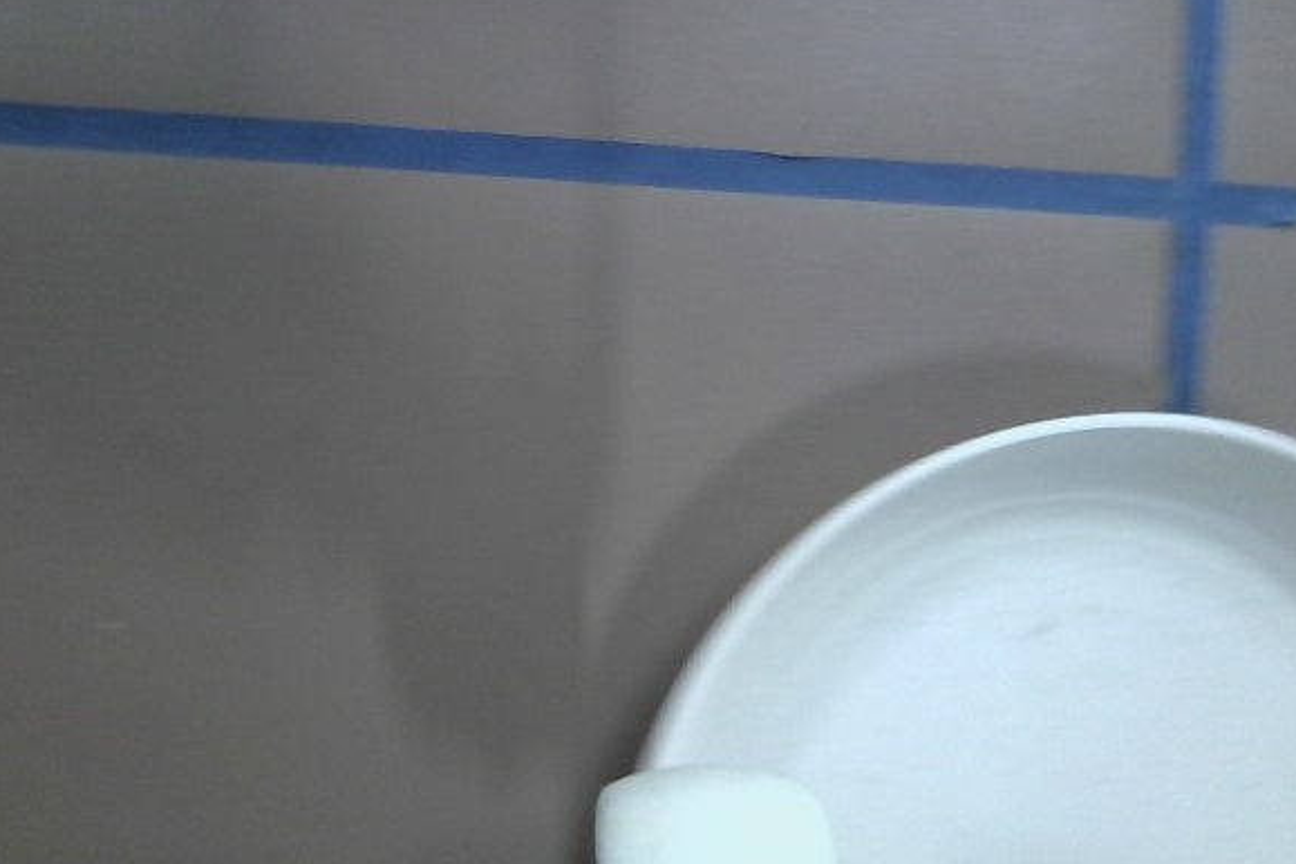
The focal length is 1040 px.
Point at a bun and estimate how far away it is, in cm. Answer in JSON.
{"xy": [715, 844], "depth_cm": 14.1}
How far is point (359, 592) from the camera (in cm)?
22.6
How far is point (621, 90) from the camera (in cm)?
23.4
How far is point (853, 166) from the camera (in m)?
0.24
